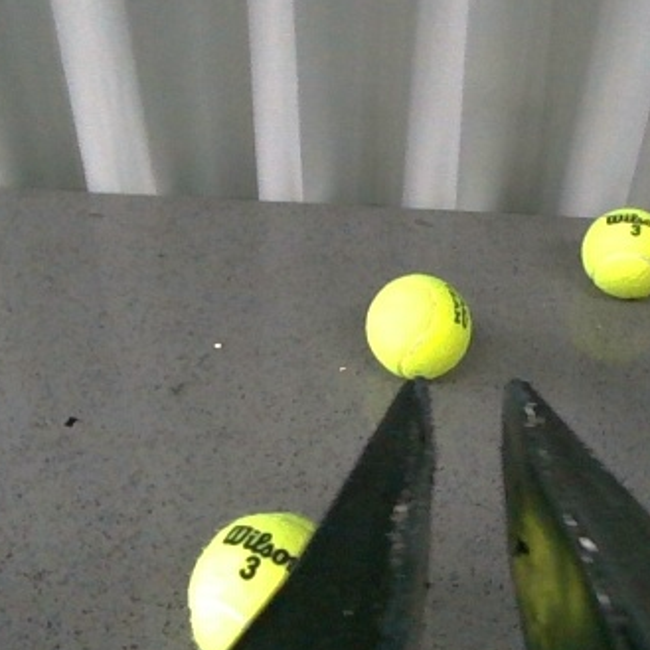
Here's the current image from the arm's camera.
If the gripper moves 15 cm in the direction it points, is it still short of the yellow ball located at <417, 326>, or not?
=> yep
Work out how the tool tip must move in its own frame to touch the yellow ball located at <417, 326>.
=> 1.2 cm right, 21.6 cm down and 31.6 cm forward
